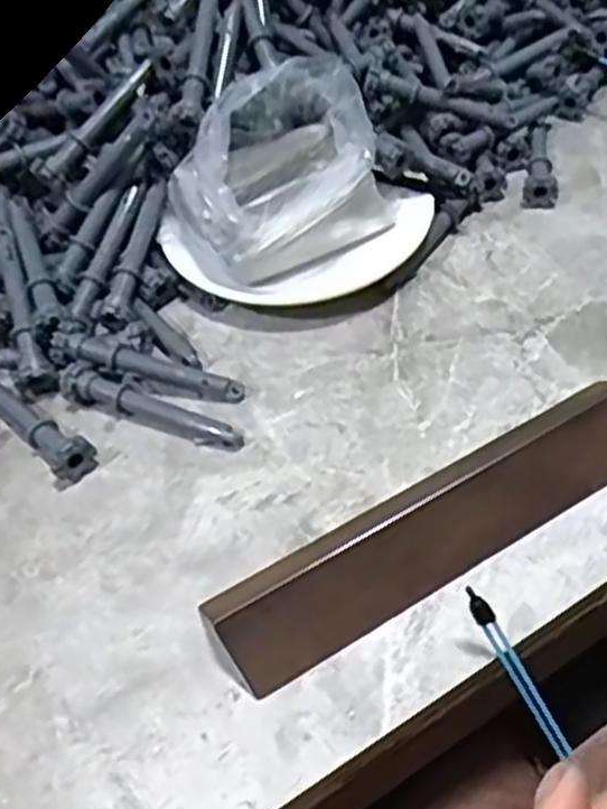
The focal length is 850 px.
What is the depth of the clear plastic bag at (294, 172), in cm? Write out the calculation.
Edges: (174, 213), (373, 131)
True size ≈ 12.0 cm
Apparent size = √((373 − 174)² + (213 − 131)²) = 215 px
Depth = focal length × true size ÷ apparent size = 850 × 12.0 ÷ 215 = 47.4 cm
